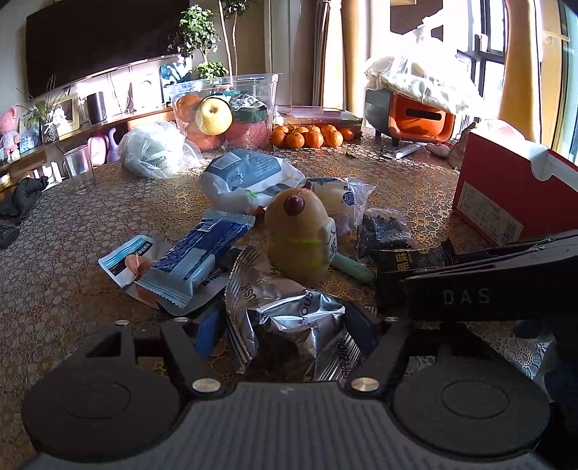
Prompt: I want to know how far the desk seen at <54, 253> is from point <341, 224>.
Response: They're about 34.1 cm apart.

Prompt: Point <355, 101>: more than 60 cm from the lens or not? Write 1 for yes and 0 for no.
Response: 1

Prompt: Could you estimate how far the yellow chick toy seen at <297, 238> is from the camera?
Response: Somewhere near 17.3 cm.

Prompt: what depth is the desk seen at <54, 253> at
Response: Its depth is about 24.5 cm.

Prompt: In the actual world, point <389, 304> is how far from the yellow chick toy seen at <297, 238>?
Response: About 8.2 cm, straight-line.

Prompt: I'd like to know the distance between point <305, 15> and point <139, 103>.
Response: About 122.8 cm, straight-line.

Prompt: When you look at this photo, can you tell me which of the two, point <139, 103> or point <73, 143>, is positioned farther away from the camera that took it?
Response: I think point <139, 103>.

Prompt: Which of these two is further from the camera: point <341, 224>, point <389, 304>?
Response: Point <341, 224> is the farther one.

